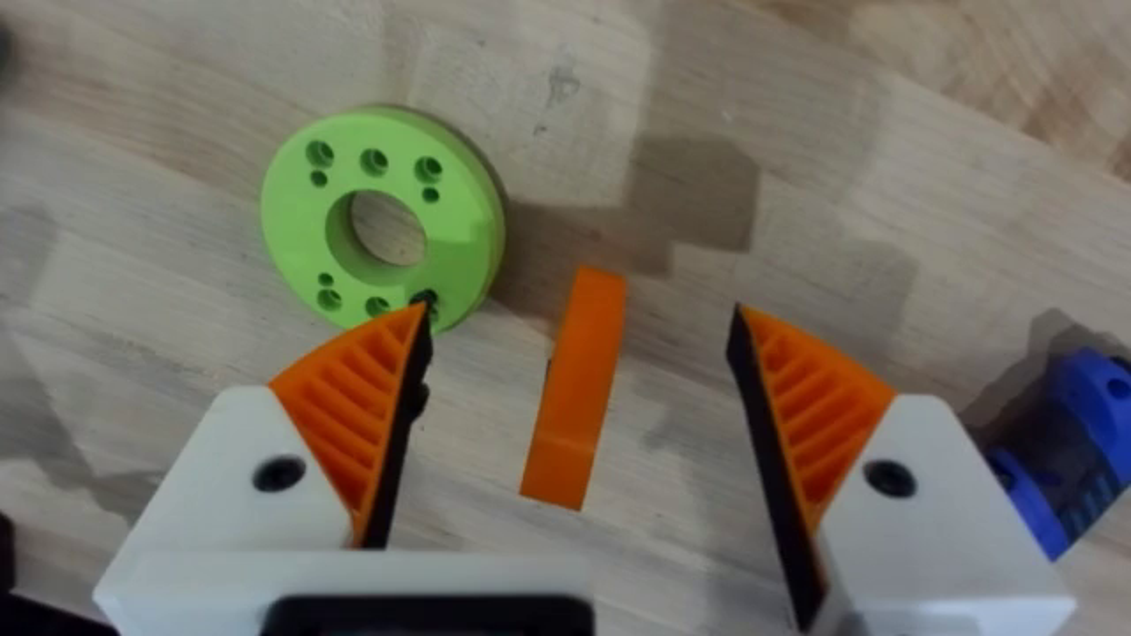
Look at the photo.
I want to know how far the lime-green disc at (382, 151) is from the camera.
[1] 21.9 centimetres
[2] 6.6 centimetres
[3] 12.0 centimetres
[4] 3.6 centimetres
[1] 21.9 centimetres
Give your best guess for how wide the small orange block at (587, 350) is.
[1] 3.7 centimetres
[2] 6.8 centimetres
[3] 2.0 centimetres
[3] 2.0 centimetres
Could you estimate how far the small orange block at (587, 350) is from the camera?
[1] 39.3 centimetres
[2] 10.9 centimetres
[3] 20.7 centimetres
[3] 20.7 centimetres
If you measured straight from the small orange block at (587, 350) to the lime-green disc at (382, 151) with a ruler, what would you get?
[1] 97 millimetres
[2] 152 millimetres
[1] 97 millimetres
